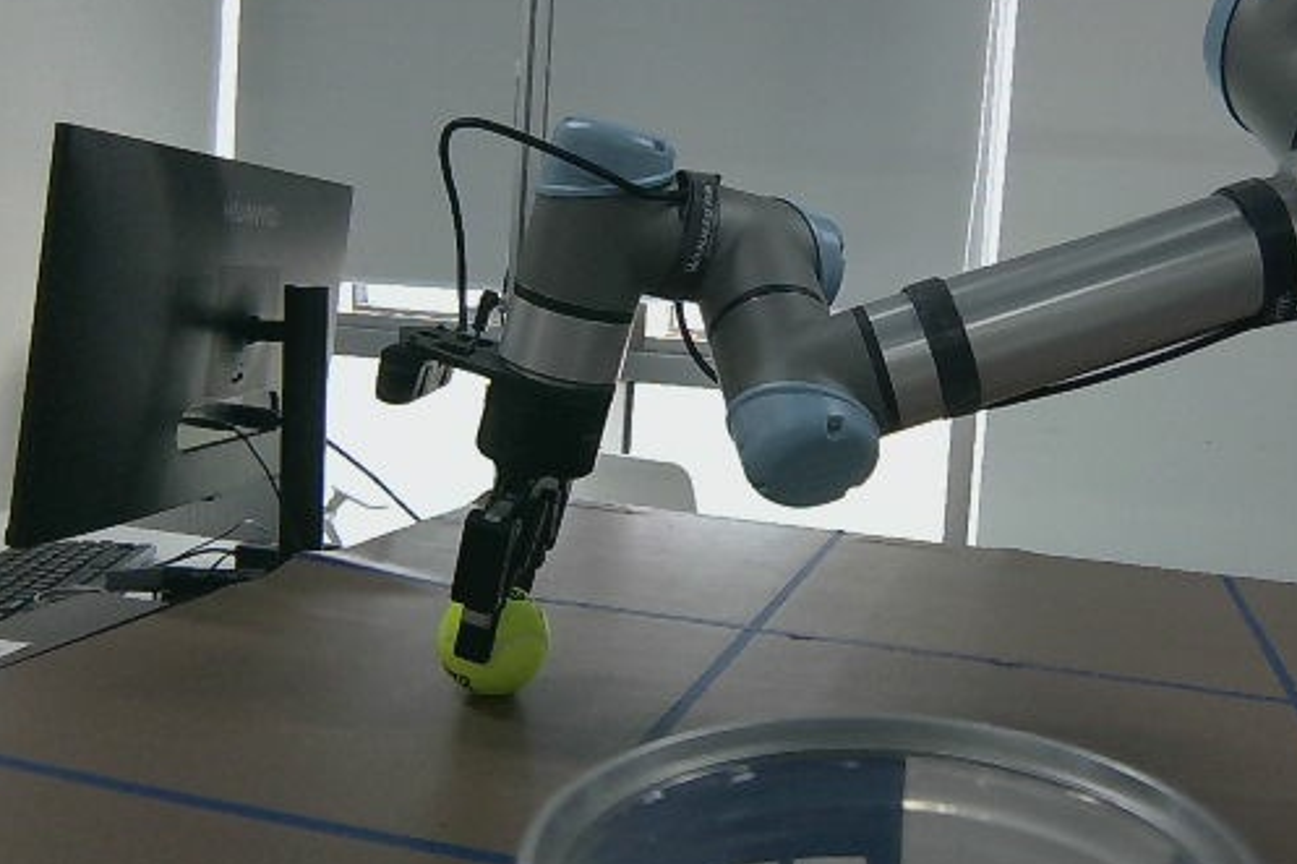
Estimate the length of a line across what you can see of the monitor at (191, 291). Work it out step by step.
True span ≈ 31.5 cm
Endpoints: (166, 510), (208, 155)
Span in the image = √((208 − 166)² + (510 − 155)²) = 357 px
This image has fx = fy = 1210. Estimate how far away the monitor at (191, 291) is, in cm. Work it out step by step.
Distance = focal length × true span ÷ span in the image = 1210 × 31.5 ÷ 357 = 106.8 cm
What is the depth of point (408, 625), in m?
0.88
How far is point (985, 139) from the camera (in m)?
2.57
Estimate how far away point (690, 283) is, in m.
0.69
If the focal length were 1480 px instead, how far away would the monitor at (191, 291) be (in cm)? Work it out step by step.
Distance = focal length × true span ÷ span in the image = 1480 × 31.5 ÷ 357 = 130.6 cm
